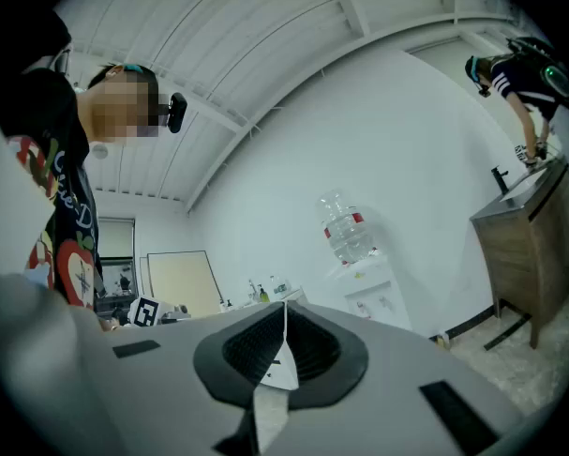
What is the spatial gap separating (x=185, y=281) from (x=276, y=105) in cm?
295.3

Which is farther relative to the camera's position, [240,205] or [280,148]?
[240,205]

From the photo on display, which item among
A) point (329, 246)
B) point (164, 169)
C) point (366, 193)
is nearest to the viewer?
point (366, 193)

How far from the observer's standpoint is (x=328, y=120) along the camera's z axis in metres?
1.180

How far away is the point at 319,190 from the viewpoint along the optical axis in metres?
1.193

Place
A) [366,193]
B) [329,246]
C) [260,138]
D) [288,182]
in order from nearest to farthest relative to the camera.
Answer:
[366,193]
[329,246]
[288,182]
[260,138]

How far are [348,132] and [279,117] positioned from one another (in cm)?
105.0

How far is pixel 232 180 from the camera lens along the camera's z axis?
210.4cm

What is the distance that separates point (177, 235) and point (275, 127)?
2453 mm

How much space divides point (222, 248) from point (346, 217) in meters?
1.900

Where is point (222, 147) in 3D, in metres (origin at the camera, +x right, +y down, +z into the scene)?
(-1.081, -1.403, 2.176)

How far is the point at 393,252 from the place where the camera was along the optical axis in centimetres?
79.4

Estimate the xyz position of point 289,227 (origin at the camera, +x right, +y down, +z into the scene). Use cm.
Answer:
(4.5, -0.5, 135.5)

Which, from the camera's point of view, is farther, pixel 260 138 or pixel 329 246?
pixel 260 138

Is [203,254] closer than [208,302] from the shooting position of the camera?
No

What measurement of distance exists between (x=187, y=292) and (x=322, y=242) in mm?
2032

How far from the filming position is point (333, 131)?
3.752 feet

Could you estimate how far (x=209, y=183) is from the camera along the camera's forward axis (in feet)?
8.514

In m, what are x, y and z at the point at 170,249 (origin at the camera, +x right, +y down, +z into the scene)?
(-1.943, 0.354, 2.014)

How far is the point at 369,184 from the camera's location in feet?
3.064

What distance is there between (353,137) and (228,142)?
2024mm

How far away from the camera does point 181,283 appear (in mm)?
1760

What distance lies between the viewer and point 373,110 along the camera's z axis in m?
0.907
